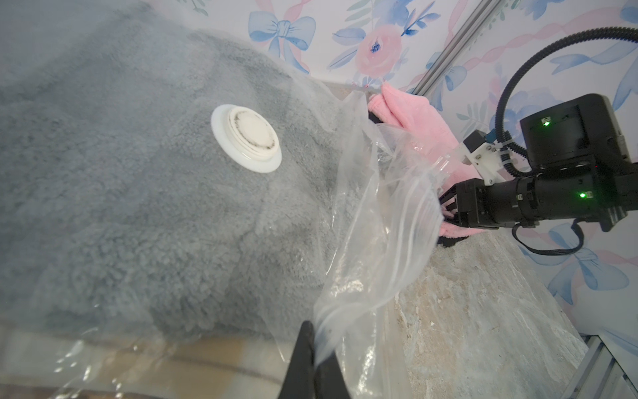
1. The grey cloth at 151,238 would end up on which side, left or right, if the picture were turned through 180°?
right
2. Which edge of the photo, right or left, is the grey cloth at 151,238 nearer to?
left
